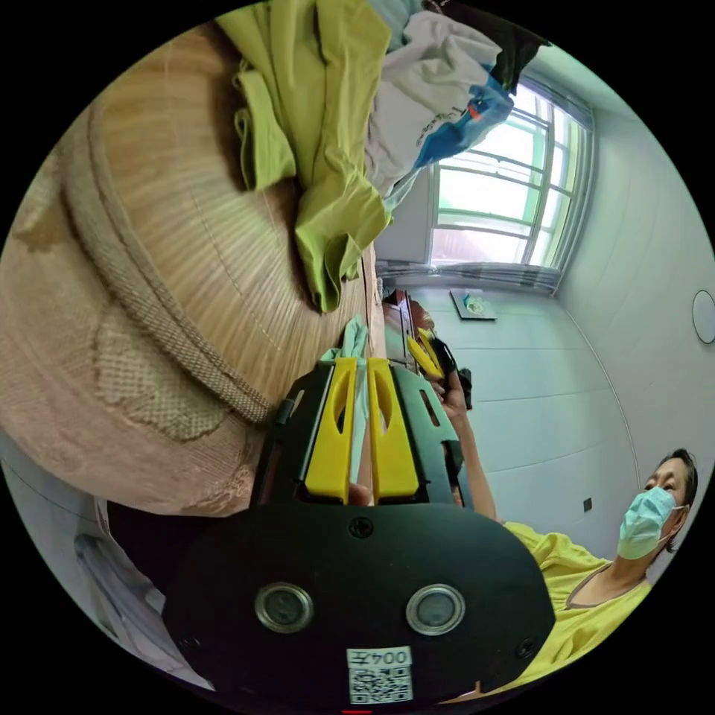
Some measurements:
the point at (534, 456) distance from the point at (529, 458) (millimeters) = 95
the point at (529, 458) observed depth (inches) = 89.2
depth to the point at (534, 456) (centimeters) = 226.6
